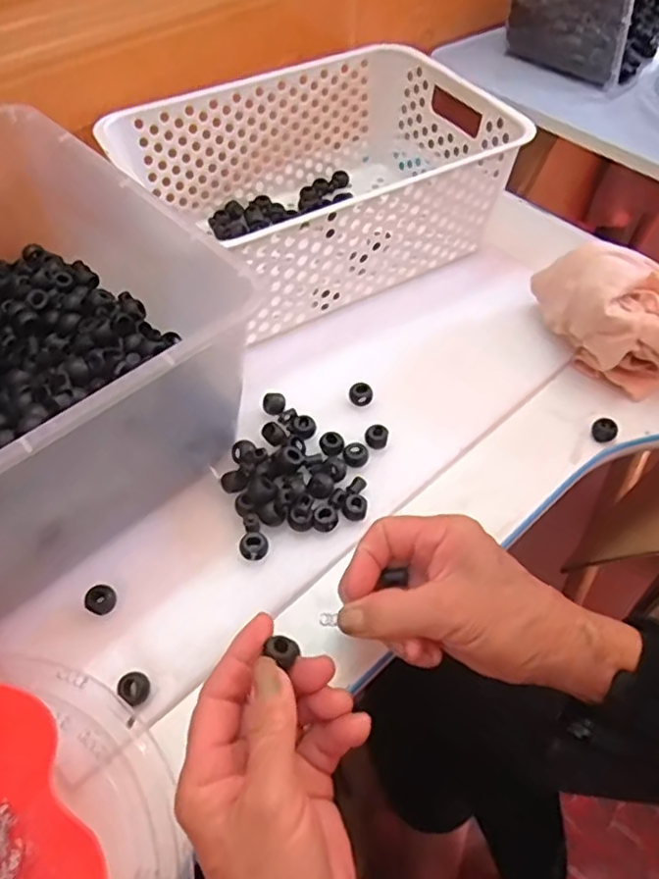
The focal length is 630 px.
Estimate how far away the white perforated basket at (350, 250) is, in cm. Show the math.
Opposite edges: (95, 136), (534, 125)
Physical size ≈ 37.9 cm
Size in pixels = √((534 − 95)² + (136 − 125)²) = 439 px
Distance from the camera = focal length × physical size / size in pixels = 630 × 37.9 / 439 = 54.4 cm
